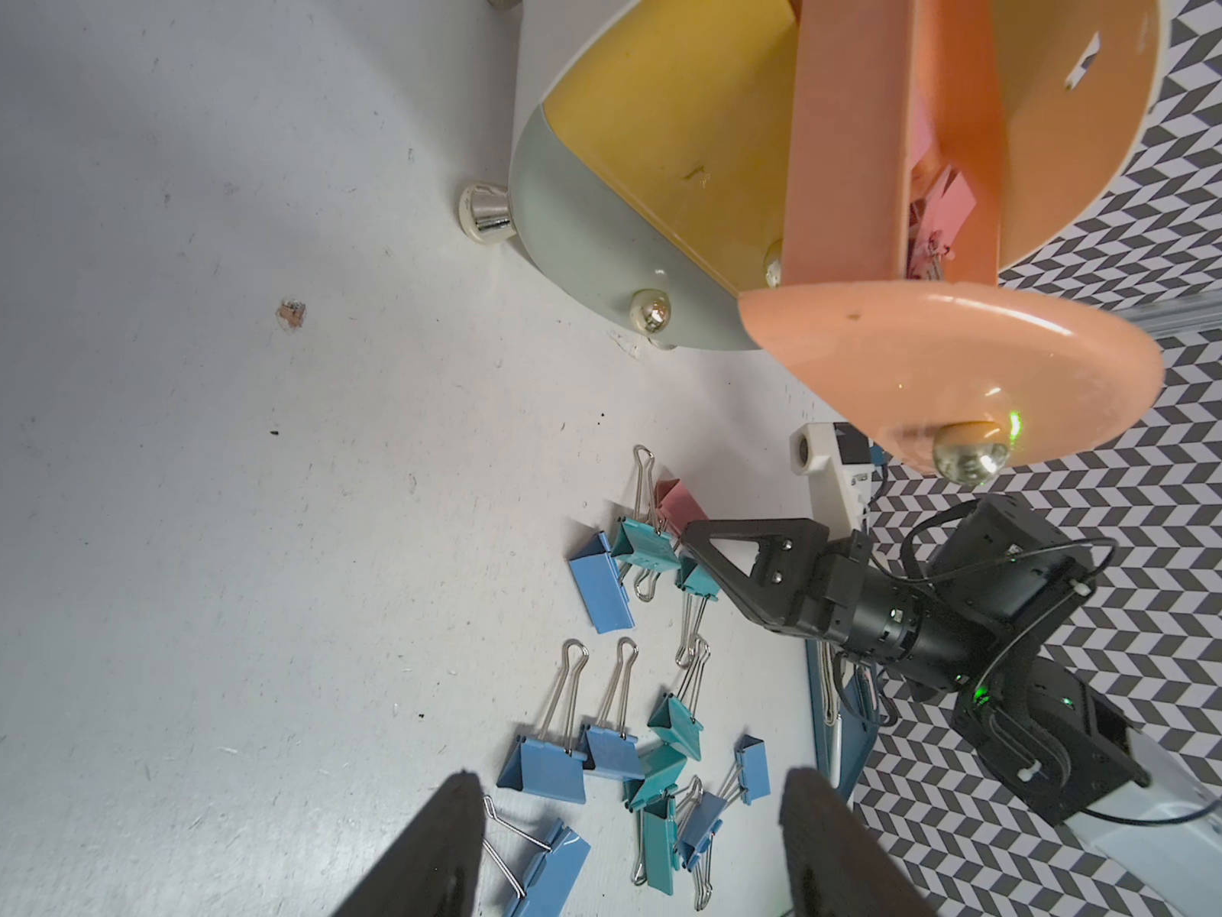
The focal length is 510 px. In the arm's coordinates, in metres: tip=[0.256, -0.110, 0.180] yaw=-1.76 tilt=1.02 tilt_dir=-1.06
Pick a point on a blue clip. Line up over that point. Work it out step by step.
Blue clip: pixel (593, 568)
Spot straight below the gripper: (281, 661)
Error right in the image ~ 0.165 m
Error up in the image ~ 0.028 m
Image right, in the arm's axes = (cos(yaw), sin(yaw)) = (cos(-1.76), sin(-1.76)) = (-0.188, -0.982)
Image up, in the arm's axes = (-sin(yaw), cos(yaw)) = (0.982, -0.188)
Move = error right * image right + error up * image up = 0.165 * (-0.188, -0.982) + 0.028 * (0.982, -0.188) = (-0.004, -0.167) m
Goal = tip + move = (0.256, -0.110) + (-0.004, -0.167) = (0.252, -0.277) m
Distance to move = sqrt((-0.004)**2 + (-0.167)**2) = 0.167 m
Already lined up (within 0.02 m)? 0.167 >= 0.02, so no
